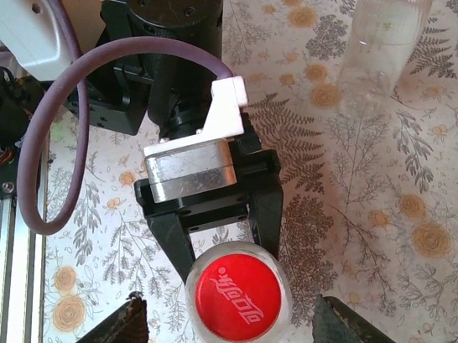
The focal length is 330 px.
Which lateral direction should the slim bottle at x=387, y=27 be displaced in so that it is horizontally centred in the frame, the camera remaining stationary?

Left.

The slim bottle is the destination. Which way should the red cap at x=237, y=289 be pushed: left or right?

Right.

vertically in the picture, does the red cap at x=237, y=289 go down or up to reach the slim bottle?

Up.

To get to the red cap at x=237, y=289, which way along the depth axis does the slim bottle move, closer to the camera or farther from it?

Closer.

